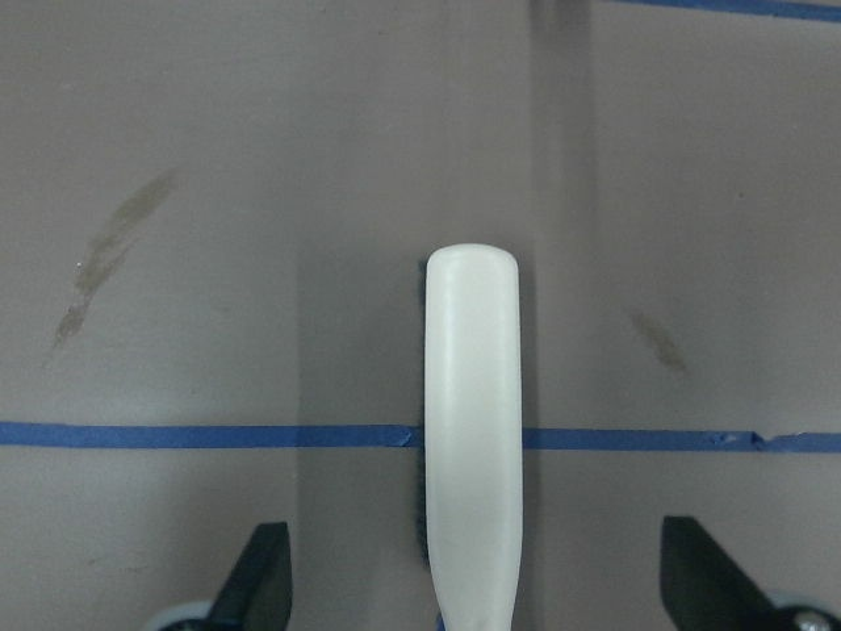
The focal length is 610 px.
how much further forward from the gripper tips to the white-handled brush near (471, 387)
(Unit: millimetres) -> Roughly 81 millimetres.
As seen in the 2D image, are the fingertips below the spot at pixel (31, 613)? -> No.
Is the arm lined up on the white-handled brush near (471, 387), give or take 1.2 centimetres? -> no
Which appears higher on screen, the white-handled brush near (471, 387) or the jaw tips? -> The white-handled brush near (471, 387).
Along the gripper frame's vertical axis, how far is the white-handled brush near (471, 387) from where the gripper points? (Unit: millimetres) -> Up: 21 millimetres.
